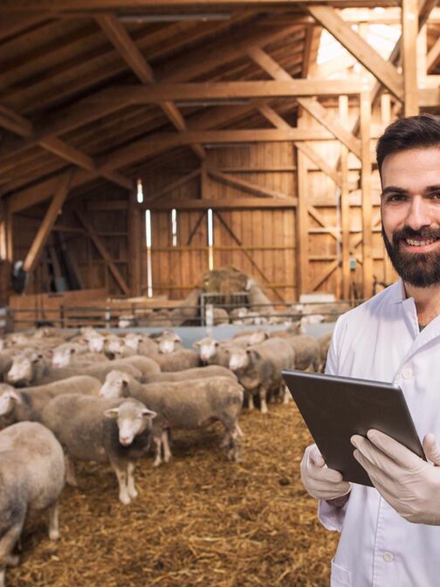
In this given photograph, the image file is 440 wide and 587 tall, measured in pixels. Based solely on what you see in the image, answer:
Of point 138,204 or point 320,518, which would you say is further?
point 138,204

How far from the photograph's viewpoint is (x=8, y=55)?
8.06 metres

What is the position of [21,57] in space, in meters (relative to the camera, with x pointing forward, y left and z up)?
(8.30, 3.13, 3.72)

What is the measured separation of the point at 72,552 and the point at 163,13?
611 centimetres

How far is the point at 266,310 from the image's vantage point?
44.5ft

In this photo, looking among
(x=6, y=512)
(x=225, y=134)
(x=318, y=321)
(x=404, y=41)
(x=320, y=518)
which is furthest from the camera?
(x=225, y=134)

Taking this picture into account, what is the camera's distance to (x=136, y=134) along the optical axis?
49.4 ft

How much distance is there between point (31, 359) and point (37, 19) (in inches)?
163

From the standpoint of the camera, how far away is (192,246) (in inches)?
765

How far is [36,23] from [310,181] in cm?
1334

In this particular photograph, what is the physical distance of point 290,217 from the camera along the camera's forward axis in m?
19.1

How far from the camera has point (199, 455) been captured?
5.58m

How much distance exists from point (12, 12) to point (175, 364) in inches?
189

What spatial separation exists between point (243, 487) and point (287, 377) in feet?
12.3

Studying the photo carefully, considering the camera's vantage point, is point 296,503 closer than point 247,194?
Yes

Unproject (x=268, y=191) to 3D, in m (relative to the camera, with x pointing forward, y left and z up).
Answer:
(18.91, -1.73, 3.63)

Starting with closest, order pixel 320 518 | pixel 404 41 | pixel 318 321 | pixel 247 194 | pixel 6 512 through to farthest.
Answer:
pixel 320 518
pixel 6 512
pixel 404 41
pixel 318 321
pixel 247 194

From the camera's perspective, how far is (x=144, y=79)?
10102 mm

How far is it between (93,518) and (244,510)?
3.84 ft

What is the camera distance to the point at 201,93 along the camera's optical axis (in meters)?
10.4

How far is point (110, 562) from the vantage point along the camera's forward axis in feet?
12.0

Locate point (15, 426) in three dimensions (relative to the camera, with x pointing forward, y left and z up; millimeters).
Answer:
(4108, 1529, -990)
